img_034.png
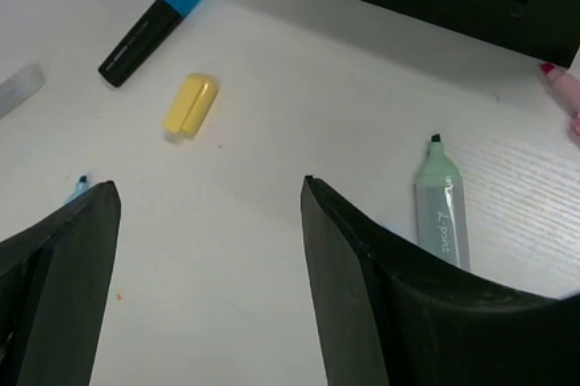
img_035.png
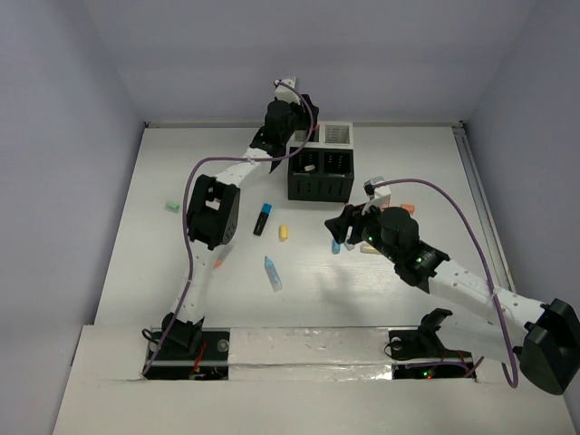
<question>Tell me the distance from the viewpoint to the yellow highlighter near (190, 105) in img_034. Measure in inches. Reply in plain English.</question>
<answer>Roughly 13.7 inches from the viewpoint.</answer>
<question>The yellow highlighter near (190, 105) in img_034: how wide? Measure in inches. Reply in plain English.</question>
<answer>Just about 0.9 inches.</answer>
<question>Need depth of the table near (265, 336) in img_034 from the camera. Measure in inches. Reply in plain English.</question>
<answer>That's 11.6 inches.</answer>
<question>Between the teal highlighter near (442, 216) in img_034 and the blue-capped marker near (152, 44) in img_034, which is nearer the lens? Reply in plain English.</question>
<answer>The nearer one is the teal highlighter.</answer>
